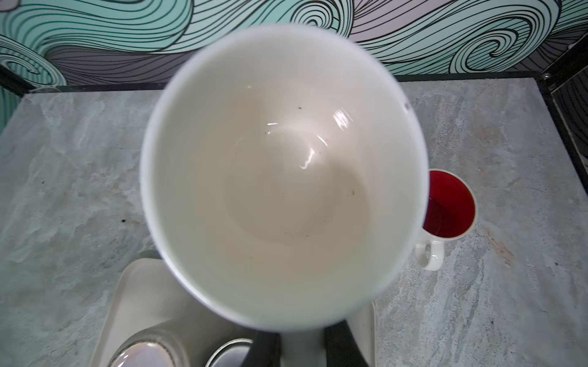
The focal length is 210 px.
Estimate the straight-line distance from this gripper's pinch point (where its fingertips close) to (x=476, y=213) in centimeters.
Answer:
26.5

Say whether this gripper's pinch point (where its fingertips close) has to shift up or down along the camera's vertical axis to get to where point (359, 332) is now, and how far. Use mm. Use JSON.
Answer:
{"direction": "down", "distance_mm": 141}

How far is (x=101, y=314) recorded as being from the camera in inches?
11.88

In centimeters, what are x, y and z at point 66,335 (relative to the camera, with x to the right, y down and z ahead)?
(-33.1, 20.4, 29.4)

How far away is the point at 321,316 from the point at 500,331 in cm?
37.3

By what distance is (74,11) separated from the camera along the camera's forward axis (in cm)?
38.1

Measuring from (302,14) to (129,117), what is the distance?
1.308 feet

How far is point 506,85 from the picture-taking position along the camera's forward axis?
0.420 meters

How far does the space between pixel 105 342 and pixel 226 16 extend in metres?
0.520

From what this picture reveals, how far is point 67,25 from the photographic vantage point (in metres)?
0.400

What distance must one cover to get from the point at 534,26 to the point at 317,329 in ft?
1.962

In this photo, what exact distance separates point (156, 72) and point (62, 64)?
206 mm

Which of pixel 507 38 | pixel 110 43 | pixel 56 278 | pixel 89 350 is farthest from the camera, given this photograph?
pixel 110 43

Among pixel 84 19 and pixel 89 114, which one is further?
pixel 89 114

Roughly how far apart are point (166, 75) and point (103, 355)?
1.637 feet

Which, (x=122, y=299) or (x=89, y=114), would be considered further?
(x=89, y=114)

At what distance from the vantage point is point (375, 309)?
0.292 m

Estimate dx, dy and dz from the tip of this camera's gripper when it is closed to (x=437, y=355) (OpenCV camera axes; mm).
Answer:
(181, 163, 177)

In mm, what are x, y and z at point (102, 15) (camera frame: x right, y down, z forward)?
(-368, -289, 384)

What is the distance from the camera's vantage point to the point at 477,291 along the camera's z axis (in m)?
0.295

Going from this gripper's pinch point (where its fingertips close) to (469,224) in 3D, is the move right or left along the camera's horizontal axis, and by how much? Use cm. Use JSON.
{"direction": "right", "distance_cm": 20.4}

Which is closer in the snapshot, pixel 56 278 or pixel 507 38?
pixel 56 278

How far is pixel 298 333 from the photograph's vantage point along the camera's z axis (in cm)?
6.7

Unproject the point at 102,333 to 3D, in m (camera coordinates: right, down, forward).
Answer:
(-0.276, 0.199, 0.289)

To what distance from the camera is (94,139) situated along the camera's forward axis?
41.4cm

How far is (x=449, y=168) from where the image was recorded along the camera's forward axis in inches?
14.19

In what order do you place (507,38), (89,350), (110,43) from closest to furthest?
1. (89,350)
2. (507,38)
3. (110,43)
